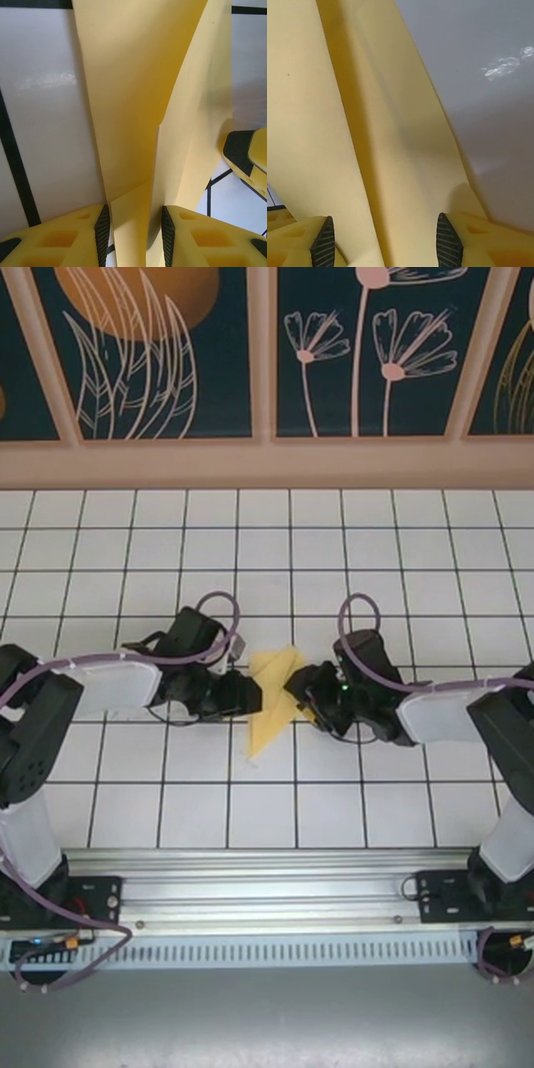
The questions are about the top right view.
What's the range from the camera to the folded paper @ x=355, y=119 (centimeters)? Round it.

12 cm

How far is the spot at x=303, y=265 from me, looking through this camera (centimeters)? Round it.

7 cm

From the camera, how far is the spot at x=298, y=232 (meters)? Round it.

0.08 m

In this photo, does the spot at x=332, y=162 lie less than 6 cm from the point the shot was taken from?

no

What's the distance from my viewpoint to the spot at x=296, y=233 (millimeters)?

79 mm

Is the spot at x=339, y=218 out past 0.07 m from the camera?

yes

